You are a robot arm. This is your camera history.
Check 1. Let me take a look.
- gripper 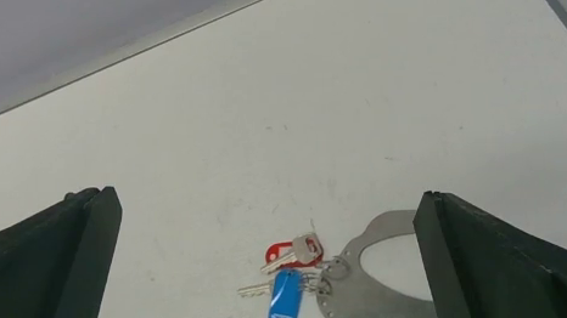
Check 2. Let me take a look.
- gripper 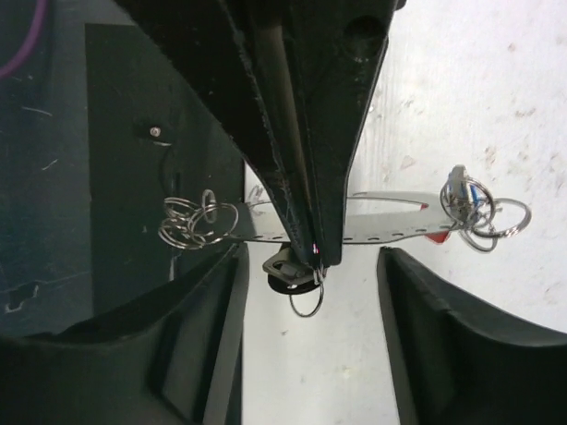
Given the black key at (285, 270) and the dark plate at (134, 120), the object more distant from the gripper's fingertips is the dark plate.
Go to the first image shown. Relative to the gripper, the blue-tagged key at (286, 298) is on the right.
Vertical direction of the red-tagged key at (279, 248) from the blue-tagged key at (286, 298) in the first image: up
